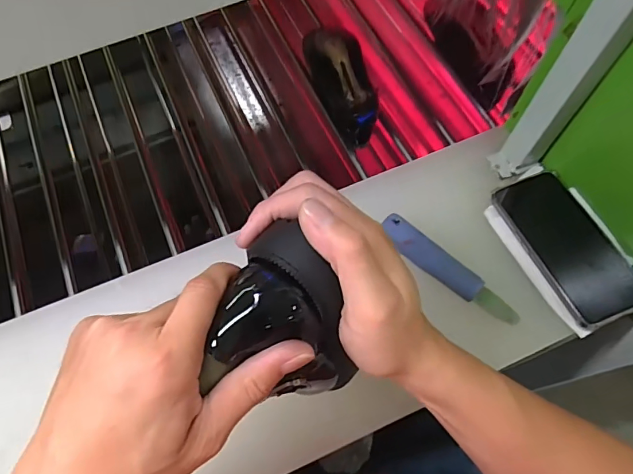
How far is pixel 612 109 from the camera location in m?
0.42

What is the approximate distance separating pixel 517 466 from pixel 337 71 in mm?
490

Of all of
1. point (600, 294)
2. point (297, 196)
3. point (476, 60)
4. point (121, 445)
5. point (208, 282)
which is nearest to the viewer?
point (121, 445)

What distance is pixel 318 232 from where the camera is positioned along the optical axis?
0.810ft

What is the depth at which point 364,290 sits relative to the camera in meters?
0.24

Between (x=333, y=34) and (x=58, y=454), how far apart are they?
60.5cm

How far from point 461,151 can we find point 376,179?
0.10 metres

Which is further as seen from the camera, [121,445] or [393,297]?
[393,297]

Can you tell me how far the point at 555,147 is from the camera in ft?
1.63

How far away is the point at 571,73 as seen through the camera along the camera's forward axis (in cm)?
41.0

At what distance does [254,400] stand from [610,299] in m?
0.44

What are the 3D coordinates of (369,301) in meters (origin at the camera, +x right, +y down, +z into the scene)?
(0.028, 0.034, 0.246)

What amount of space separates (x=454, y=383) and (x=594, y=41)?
0.29 m

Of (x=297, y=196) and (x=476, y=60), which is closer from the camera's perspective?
(x=297, y=196)

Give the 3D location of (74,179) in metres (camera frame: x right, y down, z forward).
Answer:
(-0.444, -0.106, 0.817)

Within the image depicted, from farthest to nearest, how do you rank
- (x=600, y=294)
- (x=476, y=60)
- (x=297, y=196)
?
(x=476, y=60)
(x=600, y=294)
(x=297, y=196)

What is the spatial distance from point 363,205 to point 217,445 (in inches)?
15.17

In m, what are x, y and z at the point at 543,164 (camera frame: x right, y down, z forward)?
(0.249, -0.081, 0.524)

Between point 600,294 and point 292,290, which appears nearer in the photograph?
point 292,290

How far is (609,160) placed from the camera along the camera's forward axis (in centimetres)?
44.4

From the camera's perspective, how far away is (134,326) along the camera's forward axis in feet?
0.73

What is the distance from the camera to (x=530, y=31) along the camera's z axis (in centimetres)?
50.4

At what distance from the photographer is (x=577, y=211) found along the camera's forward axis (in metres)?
0.49
